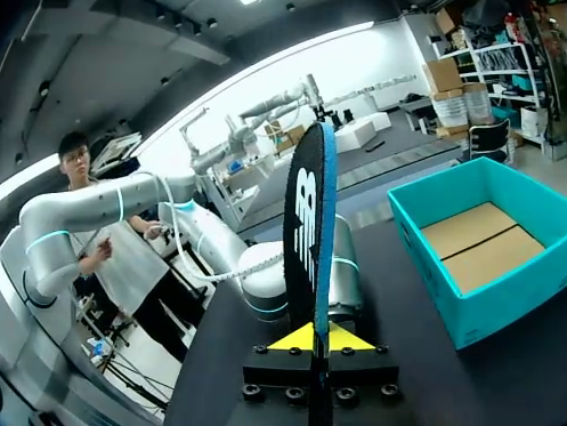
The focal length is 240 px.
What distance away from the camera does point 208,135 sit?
468.2 centimetres

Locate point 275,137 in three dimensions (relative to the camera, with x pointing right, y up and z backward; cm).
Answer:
(-17.8, 140.2, -433.3)

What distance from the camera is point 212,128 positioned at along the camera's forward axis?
181.81 inches

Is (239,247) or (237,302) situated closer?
(239,247)

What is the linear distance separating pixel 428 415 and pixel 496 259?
0.333 meters

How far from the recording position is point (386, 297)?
434 millimetres

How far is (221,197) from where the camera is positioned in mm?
2112

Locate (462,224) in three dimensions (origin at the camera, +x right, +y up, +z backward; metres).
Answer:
(0.441, -0.019, -0.475)

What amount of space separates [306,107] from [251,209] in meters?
3.211

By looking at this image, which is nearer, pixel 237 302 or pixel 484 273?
pixel 484 273

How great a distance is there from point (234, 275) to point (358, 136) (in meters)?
1.638

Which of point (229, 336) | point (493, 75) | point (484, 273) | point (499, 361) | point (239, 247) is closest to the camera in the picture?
point (499, 361)

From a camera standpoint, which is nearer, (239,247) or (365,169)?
(239,247)

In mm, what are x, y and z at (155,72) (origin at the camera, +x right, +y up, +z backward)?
(-2547, 2695, -3549)

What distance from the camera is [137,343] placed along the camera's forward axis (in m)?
2.400

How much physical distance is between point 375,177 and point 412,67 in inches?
158.53

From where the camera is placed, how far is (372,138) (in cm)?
180.4

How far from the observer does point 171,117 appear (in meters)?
4.574

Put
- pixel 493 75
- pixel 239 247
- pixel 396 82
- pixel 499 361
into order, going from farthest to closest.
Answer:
pixel 396 82
pixel 493 75
pixel 239 247
pixel 499 361

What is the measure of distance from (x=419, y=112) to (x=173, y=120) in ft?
15.174

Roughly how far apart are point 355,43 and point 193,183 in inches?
176.99

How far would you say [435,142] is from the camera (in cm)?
113.7

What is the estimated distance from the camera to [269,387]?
67 millimetres
